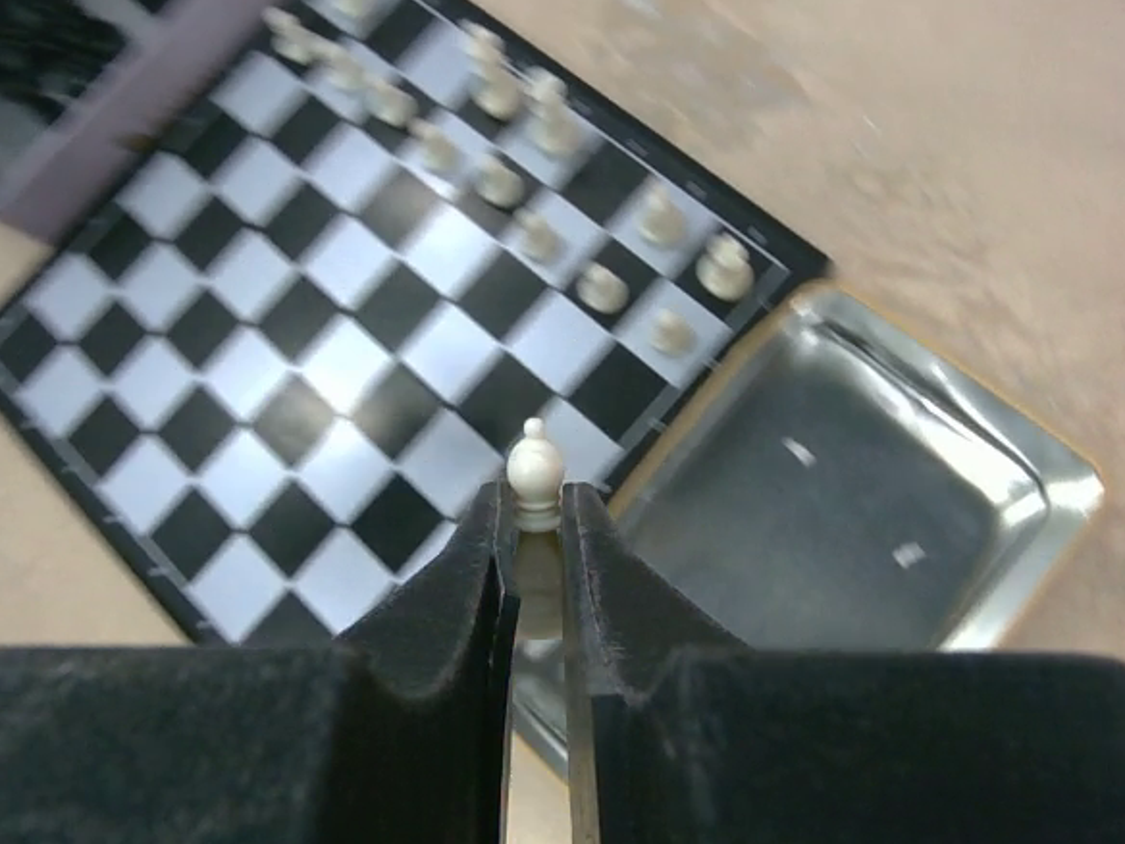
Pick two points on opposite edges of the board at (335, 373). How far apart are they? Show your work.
Real size ≈ 27.9 cm
Endpoints: (143, 581), (596, 93)
Size in pixels = √((596 − 143)² + (581 − 93)²) = 666 px
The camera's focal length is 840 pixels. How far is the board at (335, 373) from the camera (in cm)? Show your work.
Depth = focal length × real size ÷ size in pixels = 840 × 27.9 ÷ 666 = 35.2 cm
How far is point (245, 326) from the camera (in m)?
0.361
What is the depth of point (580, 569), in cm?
10.0
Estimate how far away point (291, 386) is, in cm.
35.1
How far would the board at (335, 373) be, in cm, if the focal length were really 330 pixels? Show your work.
Depth = focal length × real size ÷ size in pixels = 330 × 27.9 ÷ 666 = 13.8 cm
